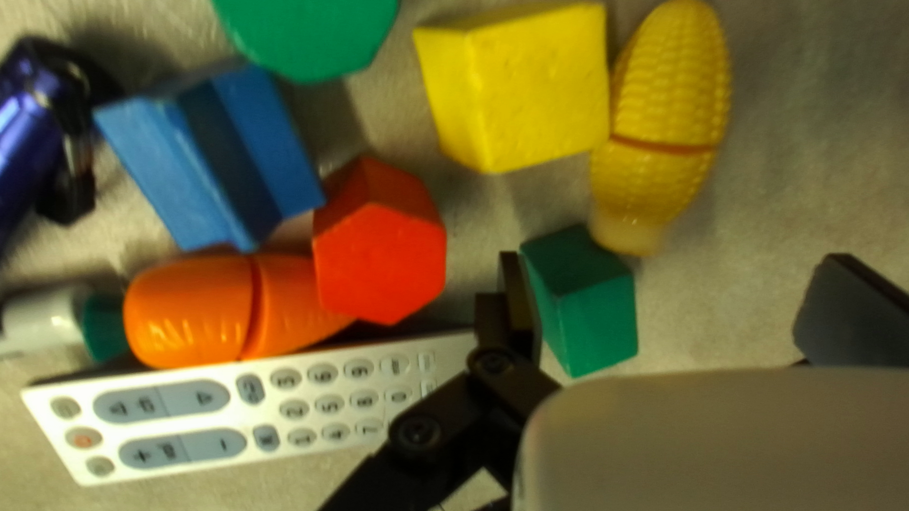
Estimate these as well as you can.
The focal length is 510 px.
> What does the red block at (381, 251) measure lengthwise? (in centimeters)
5.0 cm, roughly.
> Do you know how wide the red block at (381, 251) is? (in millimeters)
Roughly 35 mm.
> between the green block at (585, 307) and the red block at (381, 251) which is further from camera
The green block is deeper.
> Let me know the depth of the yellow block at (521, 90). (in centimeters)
It's roughly 13.5 cm from the lens.
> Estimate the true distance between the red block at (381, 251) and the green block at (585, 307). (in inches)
Best guess: 2.8 in.
